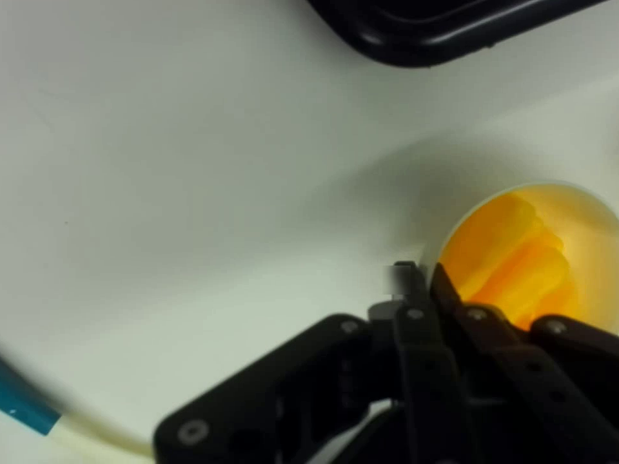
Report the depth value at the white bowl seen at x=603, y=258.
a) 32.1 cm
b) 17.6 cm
b) 17.6 cm
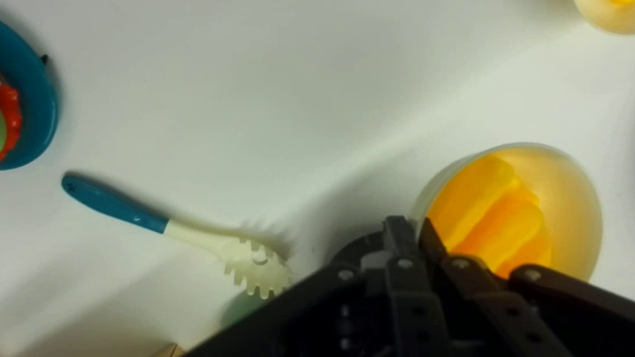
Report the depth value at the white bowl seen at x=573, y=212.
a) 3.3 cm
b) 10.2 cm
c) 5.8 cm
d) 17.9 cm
d) 17.9 cm
